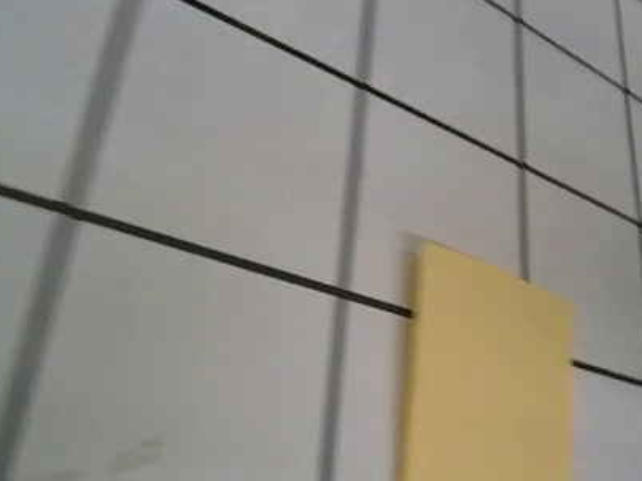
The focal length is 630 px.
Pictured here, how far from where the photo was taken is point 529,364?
27.8cm

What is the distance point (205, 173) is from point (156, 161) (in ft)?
0.057

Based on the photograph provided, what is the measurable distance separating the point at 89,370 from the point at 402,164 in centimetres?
15.8

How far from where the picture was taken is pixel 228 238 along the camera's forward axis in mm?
225

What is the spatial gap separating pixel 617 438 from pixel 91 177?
26.2 centimetres

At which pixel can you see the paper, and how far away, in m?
[490,388], 0.262 m

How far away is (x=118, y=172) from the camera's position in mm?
214

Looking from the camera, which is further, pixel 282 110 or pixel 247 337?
pixel 282 110

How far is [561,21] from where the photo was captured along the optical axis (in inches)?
15.52

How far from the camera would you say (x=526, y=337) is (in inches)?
11.15

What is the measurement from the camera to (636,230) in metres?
0.360

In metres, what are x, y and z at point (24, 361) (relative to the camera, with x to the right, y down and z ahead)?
(-0.083, 0.034, 0.179)

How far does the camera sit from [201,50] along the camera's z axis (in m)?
0.248

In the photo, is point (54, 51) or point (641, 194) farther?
point (641, 194)

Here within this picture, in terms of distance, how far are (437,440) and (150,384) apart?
0.372 feet

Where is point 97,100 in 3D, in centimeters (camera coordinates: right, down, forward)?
(-7.4, -4.6, 21.9)

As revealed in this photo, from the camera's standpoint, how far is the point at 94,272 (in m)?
0.198
